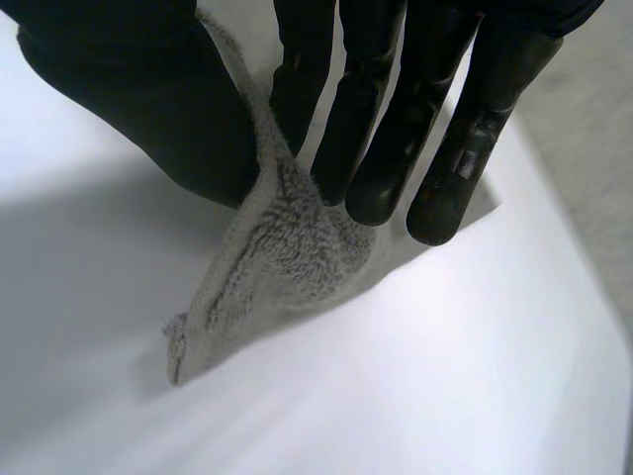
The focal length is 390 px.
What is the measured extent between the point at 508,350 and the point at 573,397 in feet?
0.44

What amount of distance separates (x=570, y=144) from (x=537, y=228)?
177 millimetres

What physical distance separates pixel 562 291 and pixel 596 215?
185 millimetres

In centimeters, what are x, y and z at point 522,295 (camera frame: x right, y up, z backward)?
(21.5, -6.3, -39.7)

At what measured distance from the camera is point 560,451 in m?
0.34

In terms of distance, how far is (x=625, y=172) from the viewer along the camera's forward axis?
54.9cm

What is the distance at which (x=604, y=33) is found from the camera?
1.722 feet

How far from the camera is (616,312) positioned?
0.60 metres

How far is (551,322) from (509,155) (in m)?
0.23

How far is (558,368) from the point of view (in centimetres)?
39.5

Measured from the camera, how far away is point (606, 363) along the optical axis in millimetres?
505

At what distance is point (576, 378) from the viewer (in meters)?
0.42

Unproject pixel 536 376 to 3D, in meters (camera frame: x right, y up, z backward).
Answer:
(0.206, -0.131, -0.356)

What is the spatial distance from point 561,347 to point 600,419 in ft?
0.32

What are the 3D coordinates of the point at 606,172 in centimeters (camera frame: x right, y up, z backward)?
(42.9, 9.0, -56.3)

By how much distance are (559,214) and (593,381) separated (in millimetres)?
256

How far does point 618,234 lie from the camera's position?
57.3 cm

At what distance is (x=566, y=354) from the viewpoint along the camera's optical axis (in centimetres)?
42.2
